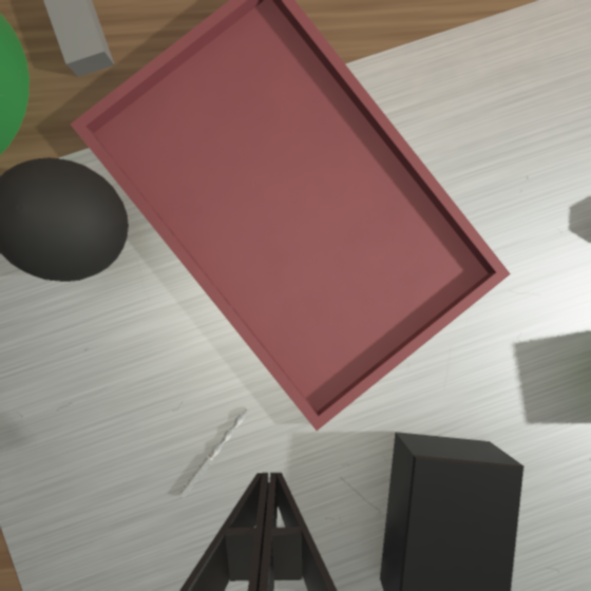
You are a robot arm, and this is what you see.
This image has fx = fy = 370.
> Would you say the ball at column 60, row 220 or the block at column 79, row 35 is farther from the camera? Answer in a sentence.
The more distant is the block.
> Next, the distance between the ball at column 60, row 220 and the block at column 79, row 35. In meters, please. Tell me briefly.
Close to 0.096 metres.
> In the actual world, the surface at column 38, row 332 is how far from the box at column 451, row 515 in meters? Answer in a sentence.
I get 0.195 metres.
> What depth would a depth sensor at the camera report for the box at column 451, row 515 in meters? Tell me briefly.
Looks like 0.148 metres.
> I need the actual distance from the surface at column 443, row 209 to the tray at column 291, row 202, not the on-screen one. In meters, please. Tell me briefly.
roughly 0.069 metres
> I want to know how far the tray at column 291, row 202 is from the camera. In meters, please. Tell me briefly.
Roughly 0.172 metres from the viewpoint.
